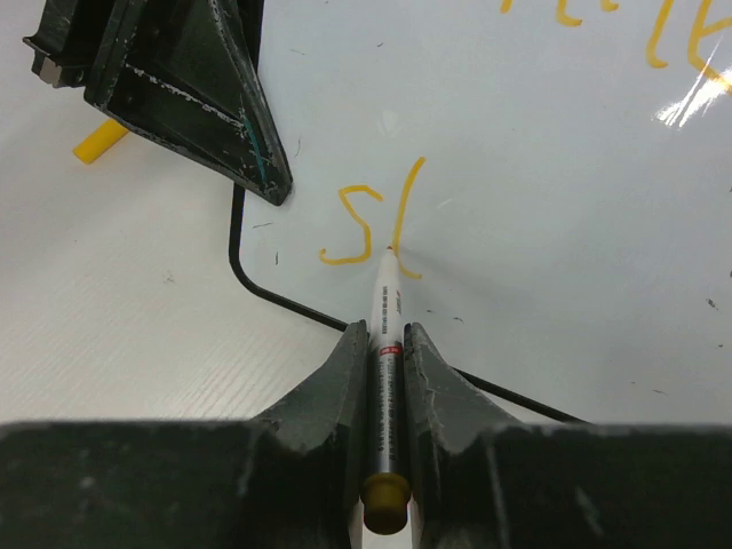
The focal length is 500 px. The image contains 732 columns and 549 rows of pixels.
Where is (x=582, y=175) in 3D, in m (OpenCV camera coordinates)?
(0.082, -0.037, 0.181)

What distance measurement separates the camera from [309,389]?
0.308 ft

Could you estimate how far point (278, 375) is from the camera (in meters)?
0.263

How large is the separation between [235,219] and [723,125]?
208 mm

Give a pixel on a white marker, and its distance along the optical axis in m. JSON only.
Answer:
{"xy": [386, 309], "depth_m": 0.157}

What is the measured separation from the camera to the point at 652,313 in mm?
194

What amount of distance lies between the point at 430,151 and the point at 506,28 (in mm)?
52

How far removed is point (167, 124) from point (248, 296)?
0.101 metres

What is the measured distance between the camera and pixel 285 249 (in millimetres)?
248

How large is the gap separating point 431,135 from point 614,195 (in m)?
0.074

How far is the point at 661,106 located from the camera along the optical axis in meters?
0.162

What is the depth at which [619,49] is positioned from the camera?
0.160 metres

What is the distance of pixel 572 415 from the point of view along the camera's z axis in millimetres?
226

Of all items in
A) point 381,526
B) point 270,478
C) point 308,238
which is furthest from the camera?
point 308,238

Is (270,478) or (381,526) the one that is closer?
(270,478)

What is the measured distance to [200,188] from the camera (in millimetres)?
308

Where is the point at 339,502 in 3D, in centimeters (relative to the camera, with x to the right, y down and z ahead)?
(-0.4, 3.0, 6.6)

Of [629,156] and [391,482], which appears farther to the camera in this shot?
[629,156]

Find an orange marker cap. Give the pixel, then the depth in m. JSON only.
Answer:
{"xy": [98, 140], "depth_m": 0.312}
